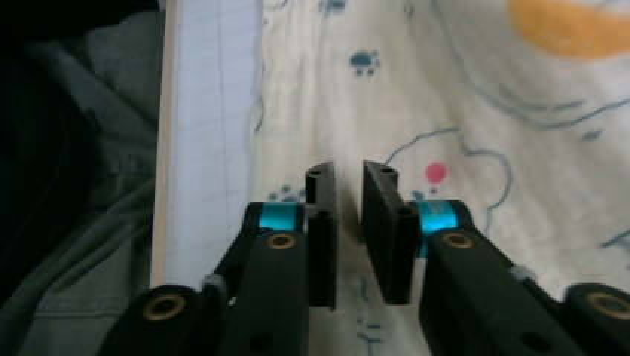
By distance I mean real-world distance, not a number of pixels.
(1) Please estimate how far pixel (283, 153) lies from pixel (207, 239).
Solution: Roughly 4.6 cm
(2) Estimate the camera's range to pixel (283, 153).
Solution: Roughly 13.8 cm
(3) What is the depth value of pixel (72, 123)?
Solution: Roughly 28.0 cm
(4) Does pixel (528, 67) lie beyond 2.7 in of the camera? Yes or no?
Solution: Yes
